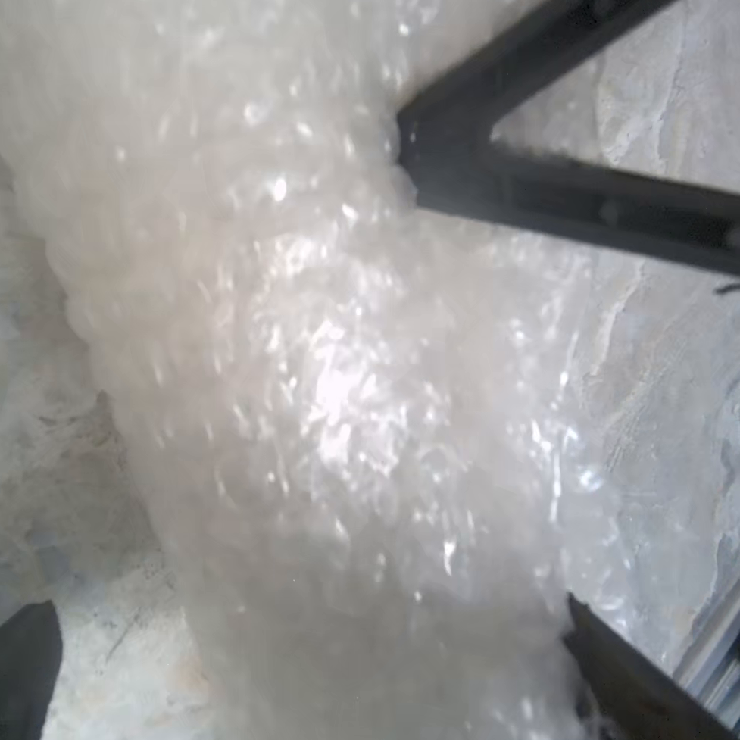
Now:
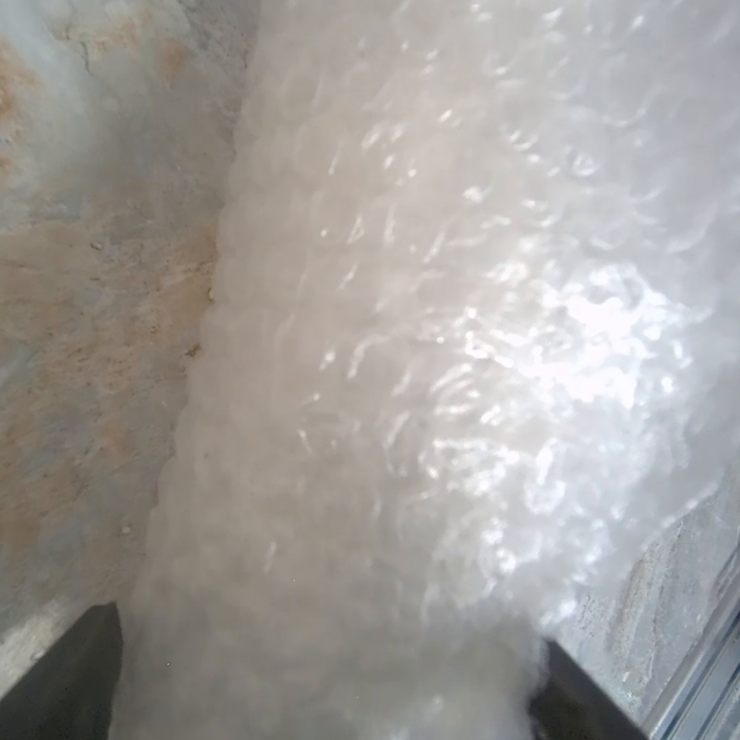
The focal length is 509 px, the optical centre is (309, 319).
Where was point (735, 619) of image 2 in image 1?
[725, 658]
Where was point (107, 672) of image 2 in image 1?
on the gripper
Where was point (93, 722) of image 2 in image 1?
on the gripper
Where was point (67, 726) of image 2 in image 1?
on the gripper
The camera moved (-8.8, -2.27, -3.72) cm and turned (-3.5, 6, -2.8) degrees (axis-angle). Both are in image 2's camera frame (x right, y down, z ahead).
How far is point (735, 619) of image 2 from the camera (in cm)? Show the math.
Match in image 1: (725, 658)
Lens distortion: small, but non-square pixels can throw off triangulation
Estimated depth ~ 28.6 cm
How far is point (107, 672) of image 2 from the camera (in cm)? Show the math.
Match in image 1: it moves with the camera, so can't triangulate
Estimated depth ~ 8.7 cm
